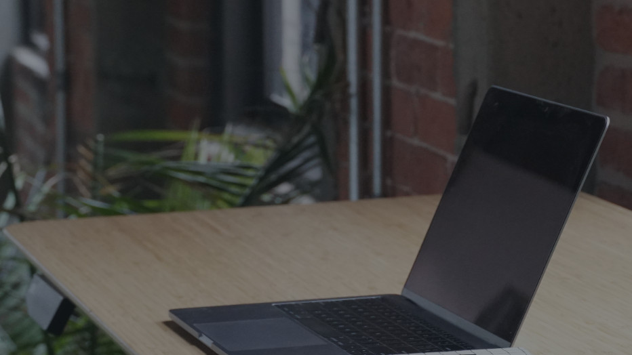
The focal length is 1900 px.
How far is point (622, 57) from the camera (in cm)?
223.3
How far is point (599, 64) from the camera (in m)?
2.290
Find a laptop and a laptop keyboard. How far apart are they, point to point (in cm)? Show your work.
Laptop: pixel (450, 259), depth ≈ 168.2 cm
Laptop keyboard: pixel (371, 328), depth ≈ 160.1 cm
Offset in the image plane ≈ 8.9 cm
Depth offset = 168.2 − 160.1 = 8.1 cm
Total distance = √(offset in the image plane² + depth offset²) = √(8.9² + 8.1²) = 12.0 cm
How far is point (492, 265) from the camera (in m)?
1.621
